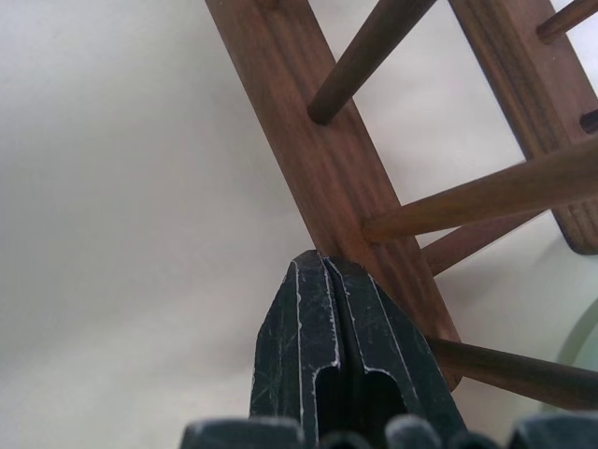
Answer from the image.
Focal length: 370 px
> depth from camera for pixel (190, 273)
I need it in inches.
4.6 in
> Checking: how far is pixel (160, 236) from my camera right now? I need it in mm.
116 mm
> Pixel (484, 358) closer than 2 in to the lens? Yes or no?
no
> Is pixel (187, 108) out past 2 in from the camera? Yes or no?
yes
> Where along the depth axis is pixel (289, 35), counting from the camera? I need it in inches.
4.3 in
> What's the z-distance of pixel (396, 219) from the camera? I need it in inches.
3.6 in
